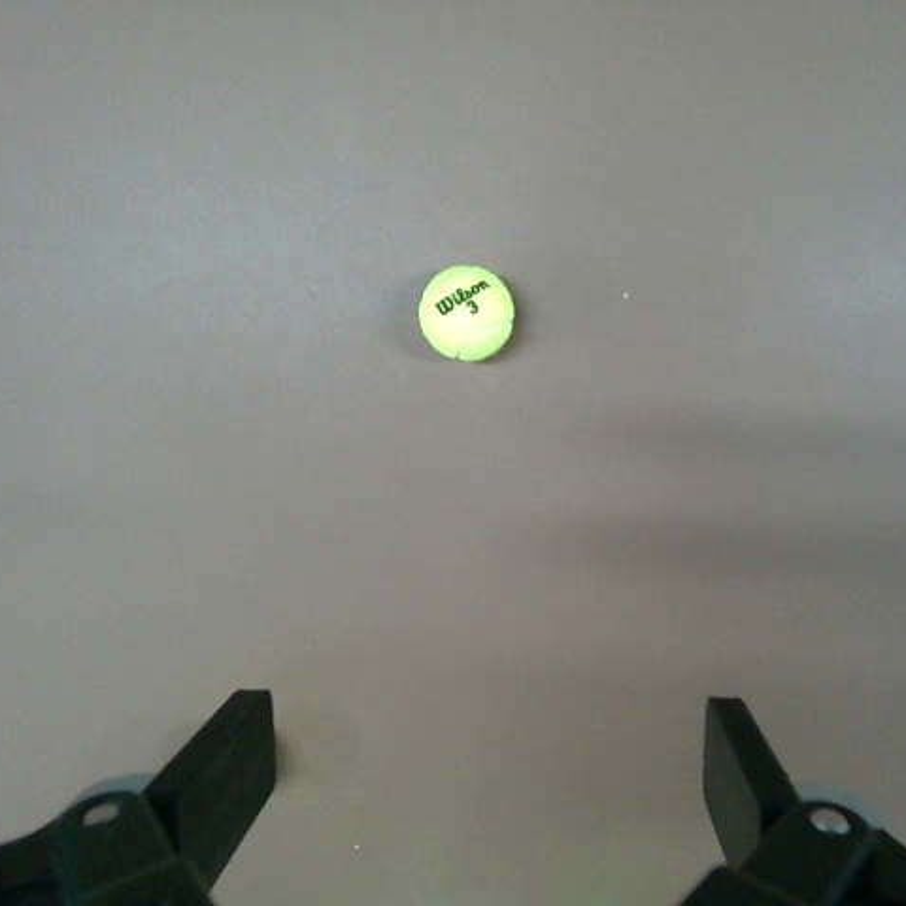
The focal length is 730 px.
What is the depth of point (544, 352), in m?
0.579
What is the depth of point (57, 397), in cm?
57.9
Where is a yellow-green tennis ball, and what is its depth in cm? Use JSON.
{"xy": [465, 312], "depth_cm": 51.3}
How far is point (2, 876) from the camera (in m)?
0.102
